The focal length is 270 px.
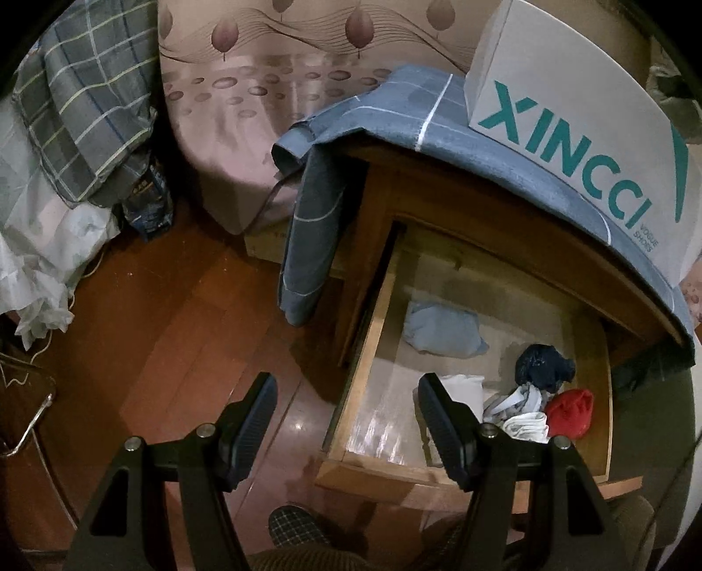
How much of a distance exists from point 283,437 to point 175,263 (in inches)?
20.36

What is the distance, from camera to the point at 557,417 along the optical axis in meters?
0.209

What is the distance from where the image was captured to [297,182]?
0.445 metres

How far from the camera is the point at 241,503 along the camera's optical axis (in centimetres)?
36.9

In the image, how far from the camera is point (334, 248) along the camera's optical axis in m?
0.261

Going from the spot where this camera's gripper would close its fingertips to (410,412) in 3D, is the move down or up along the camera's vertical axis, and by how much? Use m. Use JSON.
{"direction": "down", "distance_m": 0.080}

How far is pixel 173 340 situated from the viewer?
507 millimetres

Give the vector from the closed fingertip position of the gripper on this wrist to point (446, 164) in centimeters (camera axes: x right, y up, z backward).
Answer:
(5.7, 11.4, -0.2)

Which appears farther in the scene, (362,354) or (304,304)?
(304,304)

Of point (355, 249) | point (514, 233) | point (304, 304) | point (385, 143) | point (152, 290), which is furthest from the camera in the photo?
point (152, 290)

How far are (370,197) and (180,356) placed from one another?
0.516m

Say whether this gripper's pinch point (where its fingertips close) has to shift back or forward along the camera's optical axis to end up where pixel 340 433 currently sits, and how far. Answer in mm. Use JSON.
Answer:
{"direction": "forward", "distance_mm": 51}

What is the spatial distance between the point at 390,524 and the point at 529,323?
436mm

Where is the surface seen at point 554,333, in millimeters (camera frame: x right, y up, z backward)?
(329, -49, -333)

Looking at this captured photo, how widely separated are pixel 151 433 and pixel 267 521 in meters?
0.290

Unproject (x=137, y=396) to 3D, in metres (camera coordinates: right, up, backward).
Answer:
(-0.453, -0.204, -0.428)

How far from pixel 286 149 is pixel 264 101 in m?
0.149

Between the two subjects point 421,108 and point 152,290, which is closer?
point 421,108

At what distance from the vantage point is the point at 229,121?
16.45 inches

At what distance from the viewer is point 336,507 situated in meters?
0.389

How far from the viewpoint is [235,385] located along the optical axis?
0.484m

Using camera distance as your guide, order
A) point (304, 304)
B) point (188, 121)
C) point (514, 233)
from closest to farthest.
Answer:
1. point (514, 233)
2. point (304, 304)
3. point (188, 121)

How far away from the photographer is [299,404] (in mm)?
485

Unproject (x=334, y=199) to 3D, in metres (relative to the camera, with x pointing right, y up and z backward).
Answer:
(-0.009, 0.076, -0.190)

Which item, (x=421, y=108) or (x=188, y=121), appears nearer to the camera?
(x=421, y=108)

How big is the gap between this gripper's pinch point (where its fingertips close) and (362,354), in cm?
8.6

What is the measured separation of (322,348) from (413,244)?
0.298 meters
